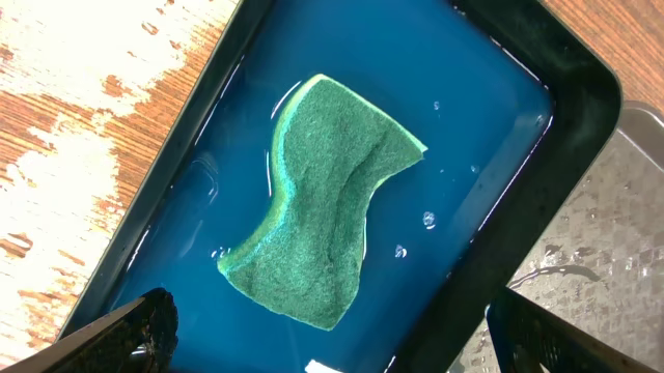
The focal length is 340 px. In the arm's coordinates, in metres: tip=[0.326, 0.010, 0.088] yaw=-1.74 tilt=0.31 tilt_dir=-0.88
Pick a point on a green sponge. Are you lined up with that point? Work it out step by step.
Green sponge: pixel (327, 207)
Where the gripper would land: (299, 224)
Offset right in the picture ≈ 0.014 m
Offset up in the picture ≈ 0.007 m
Picture right, in the arm's axes = (cos(yaw), sin(yaw)) = (cos(-1.74), sin(-1.74)) = (-0.168, -0.986)
Picture up, in the arm's axes = (-sin(yaw), cos(yaw)) = (0.986, -0.168)
Move = offset right * picture right + offset up * picture up = 0.014 * (-0.168, -0.986) + 0.007 * (0.986, -0.168) = (0.005, -0.015) m
Target = tip + move = (0.326, 0.010) + (0.005, -0.015) = (0.331, -0.005) m
Distance to move = sqrt(0.005^2 + (-0.015)^2) = 0.016 m
Lined up (within 0.02 m)? 0.016 < 0.02, so yes
